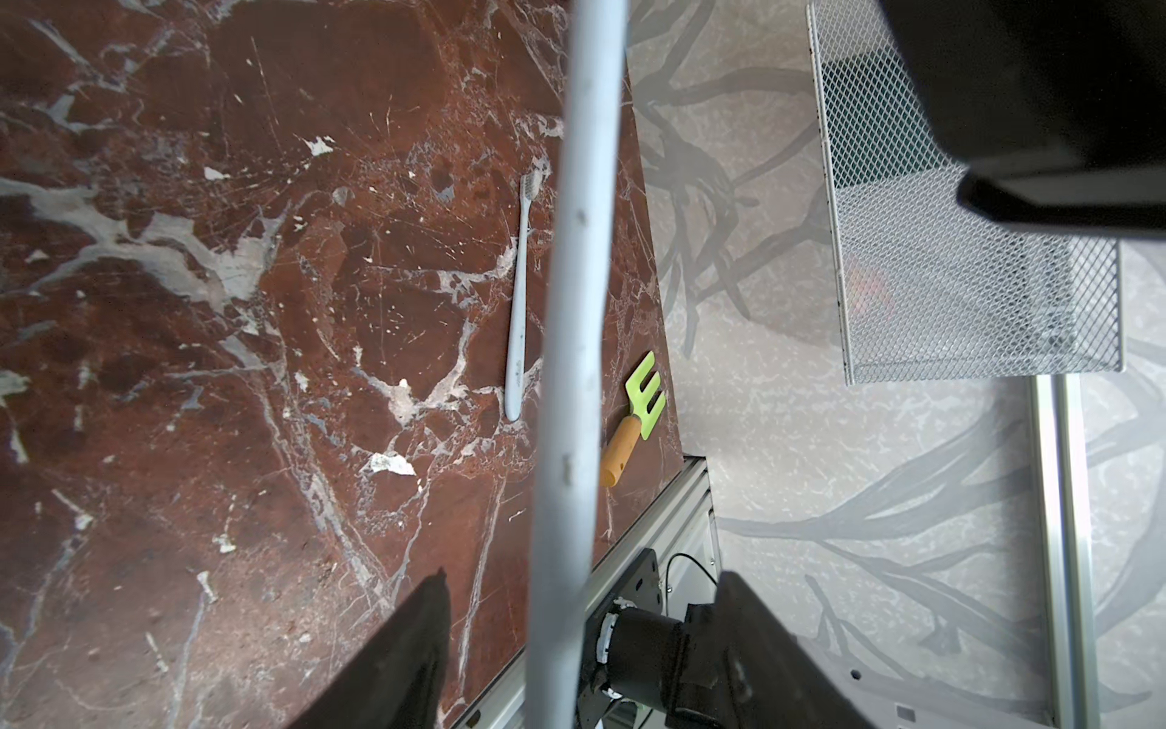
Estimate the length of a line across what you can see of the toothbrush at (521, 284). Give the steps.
Physical size ~ 18.5 cm
Opposite edges: (510, 421), (531, 171)
Size in pixels = sqrt((531 - 510)**2 + (421 - 171)**2) = 251 px
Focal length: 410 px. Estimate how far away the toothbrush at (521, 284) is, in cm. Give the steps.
Distance = focal length * physical size / size in pixels = 410 * 18.5 / 251 = 30.2 cm
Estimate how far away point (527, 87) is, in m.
0.350
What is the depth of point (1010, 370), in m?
0.381
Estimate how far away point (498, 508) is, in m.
0.285
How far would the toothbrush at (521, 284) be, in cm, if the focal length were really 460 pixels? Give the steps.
Distance = focal length * physical size / size in pixels = 460 * 18.5 / 251 = 33.9 cm
